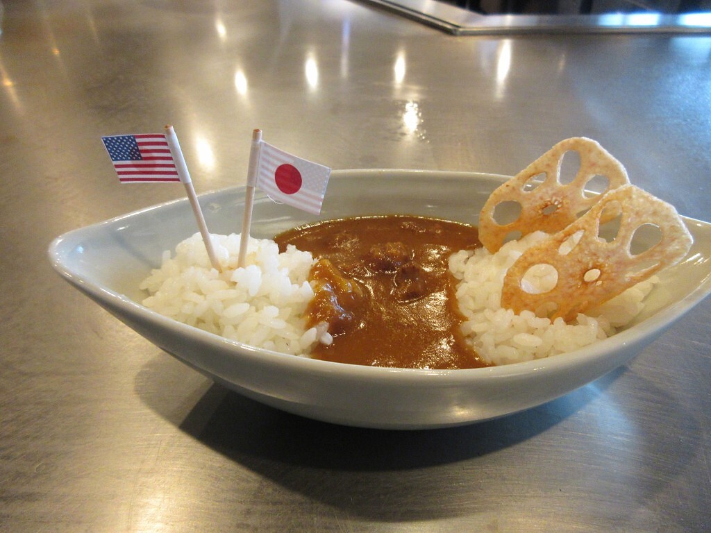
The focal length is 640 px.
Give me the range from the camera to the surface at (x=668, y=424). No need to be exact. 0.26 meters
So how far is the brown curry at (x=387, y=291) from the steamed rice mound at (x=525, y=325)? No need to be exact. 0.06 meters
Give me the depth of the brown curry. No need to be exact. 0.30 meters
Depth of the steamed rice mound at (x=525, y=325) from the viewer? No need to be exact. 0.26 meters
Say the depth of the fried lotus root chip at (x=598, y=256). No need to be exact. 0.25 meters
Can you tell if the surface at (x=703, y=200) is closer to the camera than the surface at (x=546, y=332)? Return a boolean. false
